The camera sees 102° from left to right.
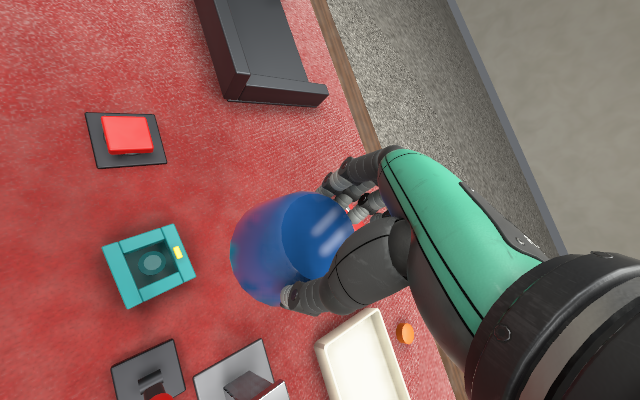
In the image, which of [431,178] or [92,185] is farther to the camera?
[92,185]

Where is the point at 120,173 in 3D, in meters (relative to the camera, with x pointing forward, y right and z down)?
(0.385, -0.298, -0.040)

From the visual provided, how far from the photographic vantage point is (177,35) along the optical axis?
50.5 cm

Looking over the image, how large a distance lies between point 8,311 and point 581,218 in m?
6.545

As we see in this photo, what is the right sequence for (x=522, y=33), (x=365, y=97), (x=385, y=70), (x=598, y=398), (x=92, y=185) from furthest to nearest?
(x=522, y=33) > (x=385, y=70) > (x=365, y=97) > (x=92, y=185) > (x=598, y=398)

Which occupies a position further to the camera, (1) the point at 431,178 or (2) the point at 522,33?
(2) the point at 522,33

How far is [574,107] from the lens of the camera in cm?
437.8

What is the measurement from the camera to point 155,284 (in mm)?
345

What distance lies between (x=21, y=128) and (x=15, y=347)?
0.267 meters

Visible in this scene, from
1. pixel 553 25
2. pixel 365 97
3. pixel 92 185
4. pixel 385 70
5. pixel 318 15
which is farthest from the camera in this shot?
pixel 553 25

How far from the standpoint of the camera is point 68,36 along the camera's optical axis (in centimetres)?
39.8

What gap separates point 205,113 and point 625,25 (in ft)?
20.680

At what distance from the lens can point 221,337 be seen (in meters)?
0.399

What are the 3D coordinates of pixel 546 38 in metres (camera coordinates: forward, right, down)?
(4.489, 3.945, -2.813)

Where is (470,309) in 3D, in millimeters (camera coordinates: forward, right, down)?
(67, 39, 28)

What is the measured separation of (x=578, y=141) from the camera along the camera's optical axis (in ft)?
14.476

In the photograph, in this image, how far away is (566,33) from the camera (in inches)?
169.25

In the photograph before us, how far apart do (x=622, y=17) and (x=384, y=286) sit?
6454 millimetres

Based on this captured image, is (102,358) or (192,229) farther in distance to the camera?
(192,229)

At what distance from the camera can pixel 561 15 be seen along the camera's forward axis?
430.6 cm

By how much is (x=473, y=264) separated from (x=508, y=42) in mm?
6684

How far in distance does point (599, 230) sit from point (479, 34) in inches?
167.08

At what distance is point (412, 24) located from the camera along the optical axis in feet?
11.814
